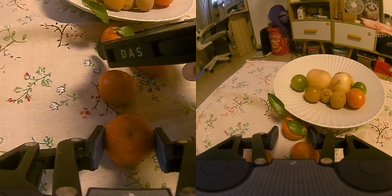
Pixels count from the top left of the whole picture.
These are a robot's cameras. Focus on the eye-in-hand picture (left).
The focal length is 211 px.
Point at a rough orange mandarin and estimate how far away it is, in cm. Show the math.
Pixel: (128, 144)
Endpoints: (129, 113), (129, 166)
Apparent size = 166 − 113 = 53 px
True size ≈ 3.7 cm
Distance from the camera = focal length × true size ÷ apparent size = 211 × 3.7 ÷ 53 = 14.7 cm
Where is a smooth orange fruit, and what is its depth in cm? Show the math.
Pixel: (117, 89)
Endpoints: (98, 89), (136, 88)
Apparent size = √((136 − 98)² + (89 − 88)²) = 38 px
True size ≈ 3.4 cm
Distance from the camera = focal length × true size ÷ apparent size = 211 × 3.4 ÷ 38 = 18.9 cm
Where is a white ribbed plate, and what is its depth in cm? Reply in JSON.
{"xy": [172, 14], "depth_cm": 25.7}
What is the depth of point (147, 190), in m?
0.062
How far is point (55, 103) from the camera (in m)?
0.187
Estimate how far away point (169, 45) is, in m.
0.117
